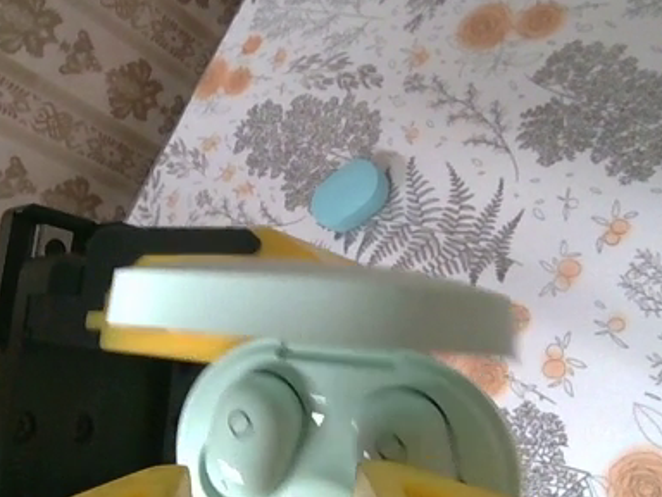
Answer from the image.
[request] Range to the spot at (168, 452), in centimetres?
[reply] 16.6 centimetres
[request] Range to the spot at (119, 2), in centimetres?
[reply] 65.7 centimetres
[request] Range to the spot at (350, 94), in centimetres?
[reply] 55.9 centimetres
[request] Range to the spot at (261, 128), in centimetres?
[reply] 60.5 centimetres
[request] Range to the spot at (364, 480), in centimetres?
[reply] 8.6 centimetres
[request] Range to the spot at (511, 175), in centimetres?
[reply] 46.1 centimetres
